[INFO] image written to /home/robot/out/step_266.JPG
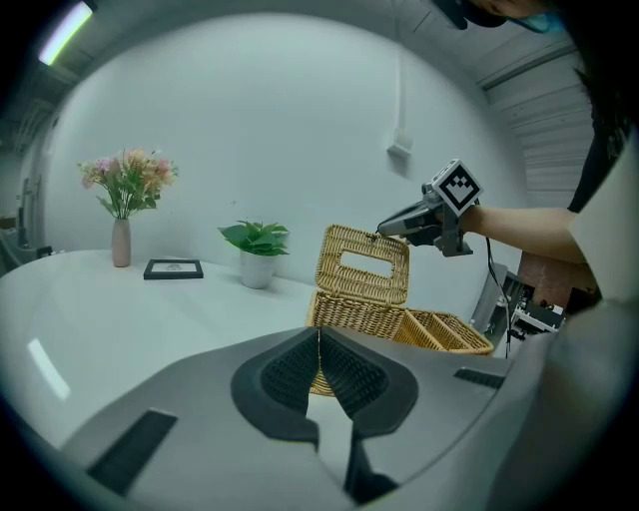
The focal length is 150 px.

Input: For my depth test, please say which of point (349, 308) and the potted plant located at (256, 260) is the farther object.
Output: The potted plant located at (256, 260) is more distant.
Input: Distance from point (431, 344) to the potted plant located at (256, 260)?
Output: Approximately 0.402 metres.
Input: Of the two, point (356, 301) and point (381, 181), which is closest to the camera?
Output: That would be point (356, 301).
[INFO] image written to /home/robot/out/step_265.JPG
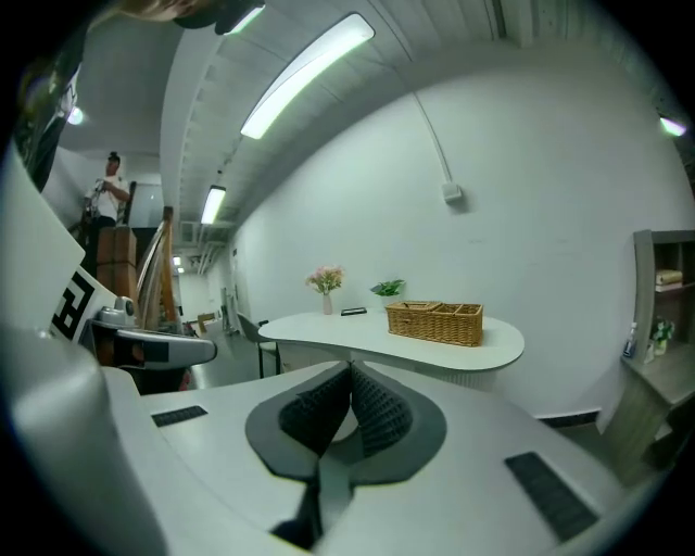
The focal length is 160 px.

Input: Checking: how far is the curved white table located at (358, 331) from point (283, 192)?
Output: It comes to 1.928 metres.
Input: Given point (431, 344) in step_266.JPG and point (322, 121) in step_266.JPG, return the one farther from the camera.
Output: The more distant is point (322, 121) in step_266.JPG.
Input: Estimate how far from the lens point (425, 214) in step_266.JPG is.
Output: Estimated at 0.231 metres.
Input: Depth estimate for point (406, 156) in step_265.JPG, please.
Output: Around 0.885 metres.
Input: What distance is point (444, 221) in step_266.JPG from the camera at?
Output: About 0.209 metres.
